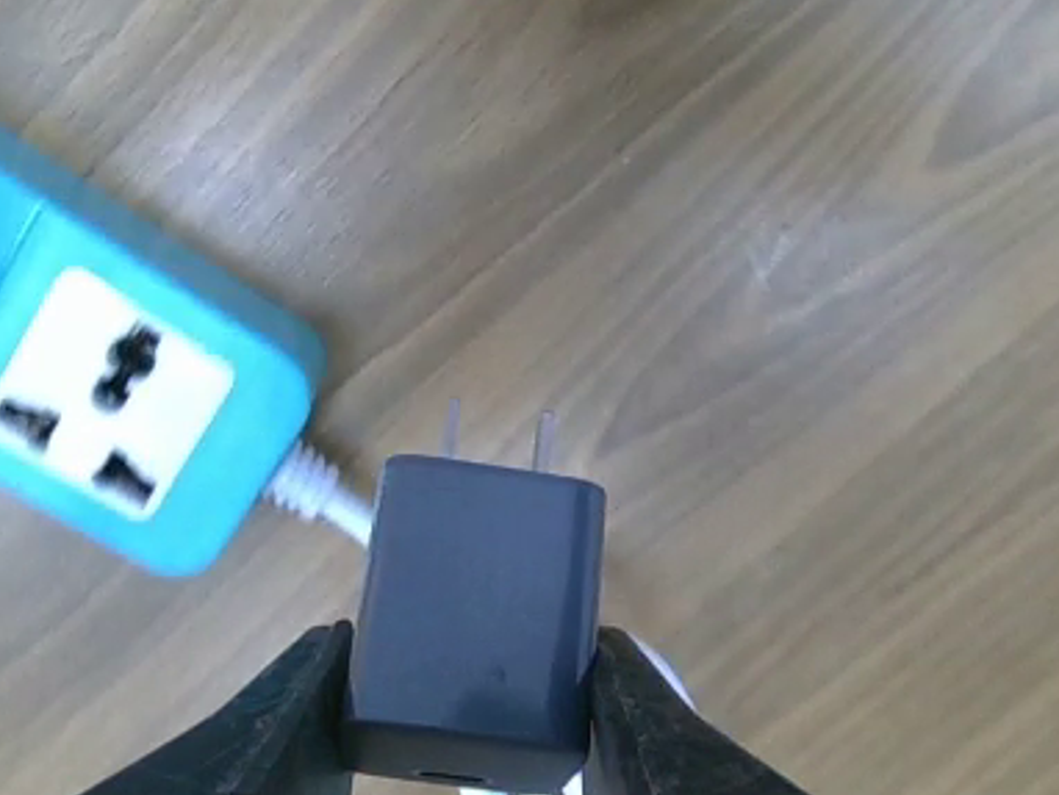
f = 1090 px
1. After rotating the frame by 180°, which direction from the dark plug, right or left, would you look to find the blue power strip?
right
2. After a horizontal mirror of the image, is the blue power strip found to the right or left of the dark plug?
right
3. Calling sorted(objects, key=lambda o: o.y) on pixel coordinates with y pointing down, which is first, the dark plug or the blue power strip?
the blue power strip
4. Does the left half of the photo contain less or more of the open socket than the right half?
more
